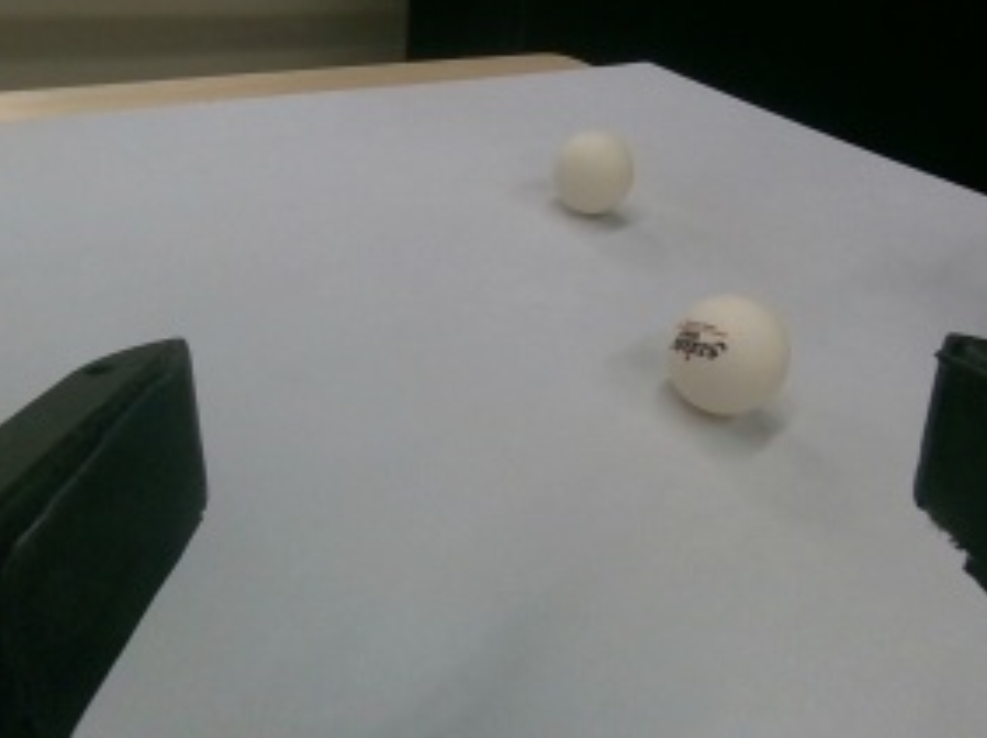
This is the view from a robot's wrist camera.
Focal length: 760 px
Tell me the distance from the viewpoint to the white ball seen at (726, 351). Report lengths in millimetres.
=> About 235 mm
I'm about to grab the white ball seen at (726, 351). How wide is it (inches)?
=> About 1.5 in
